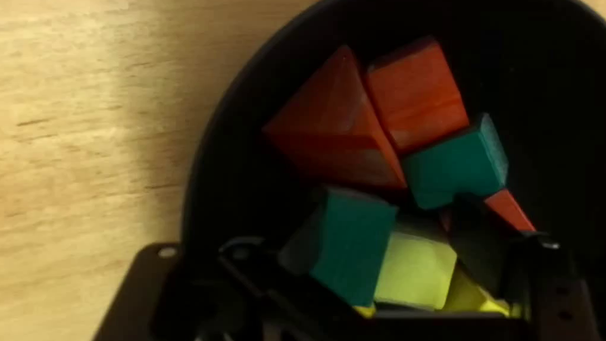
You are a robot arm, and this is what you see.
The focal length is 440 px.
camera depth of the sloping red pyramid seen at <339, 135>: 149 mm
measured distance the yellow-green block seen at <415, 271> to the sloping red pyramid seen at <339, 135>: 61 mm
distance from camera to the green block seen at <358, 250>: 150 mm
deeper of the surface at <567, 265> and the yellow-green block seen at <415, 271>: The yellow-green block seen at <415, 271>
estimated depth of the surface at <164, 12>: 177 mm
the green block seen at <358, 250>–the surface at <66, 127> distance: 124 mm
